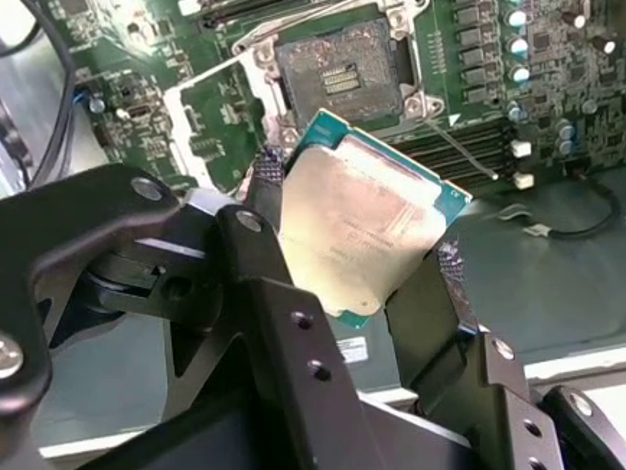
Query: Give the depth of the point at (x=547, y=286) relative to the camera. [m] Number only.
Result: 0.273
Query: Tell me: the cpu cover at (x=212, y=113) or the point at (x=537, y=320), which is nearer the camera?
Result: point at (x=537, y=320)
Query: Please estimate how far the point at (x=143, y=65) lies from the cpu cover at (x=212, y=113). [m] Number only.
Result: 0.044
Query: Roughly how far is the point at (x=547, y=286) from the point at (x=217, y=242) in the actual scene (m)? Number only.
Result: 0.212
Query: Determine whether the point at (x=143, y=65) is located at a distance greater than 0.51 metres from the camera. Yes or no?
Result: No
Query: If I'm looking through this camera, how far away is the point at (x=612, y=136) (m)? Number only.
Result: 0.326
